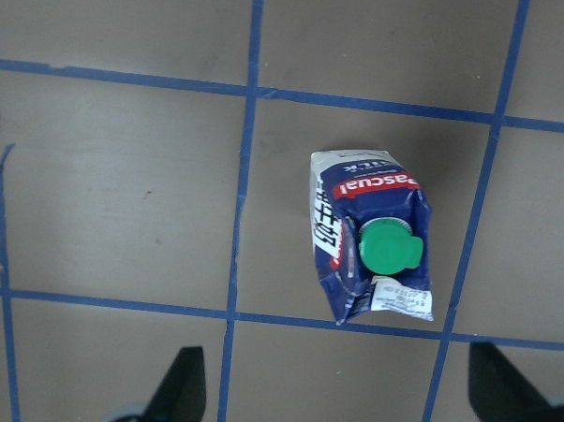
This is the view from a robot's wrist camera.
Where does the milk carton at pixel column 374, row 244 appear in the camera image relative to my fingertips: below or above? In the camera image, the milk carton at pixel column 374, row 244 is above the fingertips.
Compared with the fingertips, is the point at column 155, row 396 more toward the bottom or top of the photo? The point at column 155, row 396 is closer to the bottom edge than the fingertips.
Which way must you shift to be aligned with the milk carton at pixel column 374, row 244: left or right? Easy: right.
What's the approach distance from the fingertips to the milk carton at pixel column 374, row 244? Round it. That'd be 4 inches.
